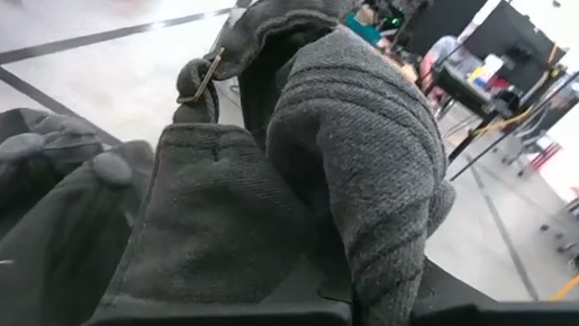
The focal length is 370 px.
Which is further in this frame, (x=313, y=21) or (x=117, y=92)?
(x=117, y=92)

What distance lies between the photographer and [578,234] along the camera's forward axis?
3.848 m

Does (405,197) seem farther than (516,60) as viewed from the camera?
No

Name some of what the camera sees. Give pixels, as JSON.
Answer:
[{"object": "dark grey knitted hat", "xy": [324, 180]}]

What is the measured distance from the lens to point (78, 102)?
72.68 inches

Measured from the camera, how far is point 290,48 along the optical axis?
0.153m

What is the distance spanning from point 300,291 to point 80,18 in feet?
9.744

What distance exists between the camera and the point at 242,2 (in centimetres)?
243.3

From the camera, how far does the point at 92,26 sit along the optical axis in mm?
2495

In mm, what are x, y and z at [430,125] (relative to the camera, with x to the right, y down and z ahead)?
(36, -10, 91)

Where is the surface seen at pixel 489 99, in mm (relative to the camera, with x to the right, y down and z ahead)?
(1317, -418, 2296)

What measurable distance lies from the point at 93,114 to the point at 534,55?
2586 mm

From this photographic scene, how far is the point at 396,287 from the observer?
0.213 feet

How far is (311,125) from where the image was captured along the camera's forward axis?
0.311 feet

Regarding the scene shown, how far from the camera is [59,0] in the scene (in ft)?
8.312

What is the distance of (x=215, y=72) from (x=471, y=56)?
8.404ft

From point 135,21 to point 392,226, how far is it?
3.235 m

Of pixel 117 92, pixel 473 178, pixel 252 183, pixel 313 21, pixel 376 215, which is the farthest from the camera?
pixel 473 178
